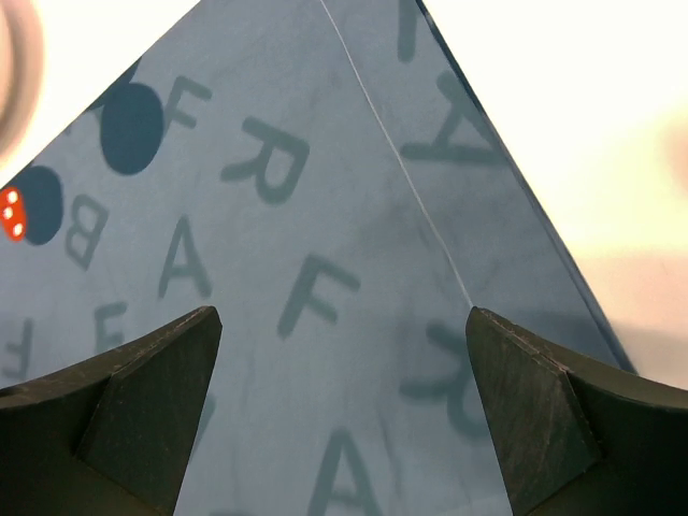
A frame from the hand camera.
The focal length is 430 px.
Which is at a greater distance from the camera, the surface at (178, 200) or the point at (301, 215)? Answer: The surface at (178, 200).
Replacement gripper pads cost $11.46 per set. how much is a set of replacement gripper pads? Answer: A set of replacement gripper pads costs $11.46.
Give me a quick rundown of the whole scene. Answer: Two dark gripper fingers reach in from the bottom corners over a flat blue-grey surface. Pale, overexposed areas fill the top left and the right side, and a small red piece with white spots peeks in at the left edge.
depth of the surface at (597, 447) Answer: 0.071 meters.
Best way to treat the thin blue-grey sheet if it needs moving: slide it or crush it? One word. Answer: Slide
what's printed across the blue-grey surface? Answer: Scattered darker capital letters
Need to know the nearer one: the surface at (42, 493) or the surface at (362, 454). Answer: The surface at (42, 493).
